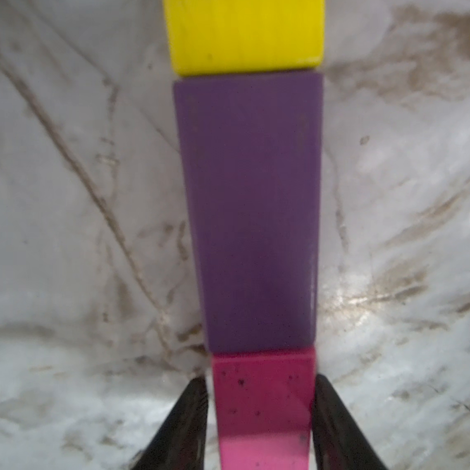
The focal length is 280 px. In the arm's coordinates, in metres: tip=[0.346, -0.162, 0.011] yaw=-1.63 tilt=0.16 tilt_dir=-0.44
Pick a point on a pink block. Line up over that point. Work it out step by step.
Pink block: pixel (262, 382)
Spot straight below the gripper: (259, 388)
Error right in the image ≈ 0.000 m
Error up in the image ≈ 0.017 m
Image right, in the arm's axes = (cos(yaw), sin(yaw)) = (cos(-1.63), sin(-1.63)) = (-0.059, -0.998)
Image up, in the arm's axes = (-sin(yaw), cos(yaw)) = (0.998, -0.059)
Move = error right × image right + error up × image up = 0.000 × (-0.059, -0.998) + 0.017 × (0.998, -0.059) = (0.017, -0.001) m
Target = tip + move = (0.346, -0.162) + (0.017, -0.001) = (0.363, -0.163) m
Length of the move = √(0.017² + (-0.001)²) = 0.017 m
Lined up before moving (within 0.02 m)? 0.017 < 0.02, so yes
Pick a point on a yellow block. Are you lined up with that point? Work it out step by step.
Yellow block: pixel (246, 22)
Spot straight below the gripper: (259, 388)
Error right in the image ≈ -0.004 m
Error up in the image ≈ 0.095 m
Image right, in the arm's axes = (cos(yaw), sin(yaw)) = (cos(-1.63), sin(-1.63)) = (-0.059, -0.998)
Image up, in the arm's axes = (-sin(yaw), cos(yaw)) = (0.998, -0.059)
Move = error right × image right + error up × image up = -0.004 × (-0.059, -0.998) + 0.095 × (0.998, -0.059) = (0.095, -0.002) m
Target = tip + move = (0.346, -0.162) + (0.095, -0.002) = (0.441, -0.164) m
Length of the move = √(0.095² + (-0.002)²) = 0.095 m
Lined up (within 0.02 m)? 0.095 ≥ 0.02, so no
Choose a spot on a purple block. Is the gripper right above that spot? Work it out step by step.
Purple block: pixel (254, 257)
Spot straight below the gripper: (259, 388)
Error right in the image ≈ -0.002 m
Error up in the image ≈ 0.052 m
Image right, in the arm's axes = (cos(yaw), sin(yaw)) = (cos(-1.63), sin(-1.63)) = (-0.059, -0.998)
Image up, in the arm's axes = (-sin(yaw), cos(yaw)) = (0.998, -0.059)
Move = error right × image right + error up × image up = -0.002 × (-0.059, -0.998) + 0.052 × (0.998, -0.059) = (0.052, -0.001) m
Target = tip + move = (0.346, -0.162) + (0.052, -0.001) = (0.398, -0.163) m
Length of the move = √(0.052² + (-0.001)²) = 0.052 m
Lined up (within 0.02 m)? 0.052 ≥ 0.02, so no
